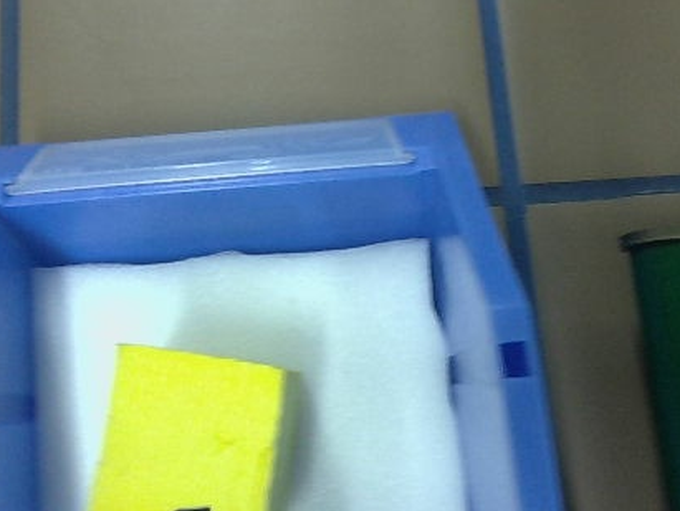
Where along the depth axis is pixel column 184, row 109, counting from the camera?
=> ~376 millimetres.
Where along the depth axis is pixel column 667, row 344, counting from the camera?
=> ~282 millimetres.
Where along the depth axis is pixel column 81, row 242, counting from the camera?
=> ~324 millimetres.
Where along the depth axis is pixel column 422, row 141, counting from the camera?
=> ~301 millimetres.
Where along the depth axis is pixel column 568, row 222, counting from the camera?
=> ~359 millimetres.
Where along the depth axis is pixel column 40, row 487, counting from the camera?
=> ~318 millimetres.
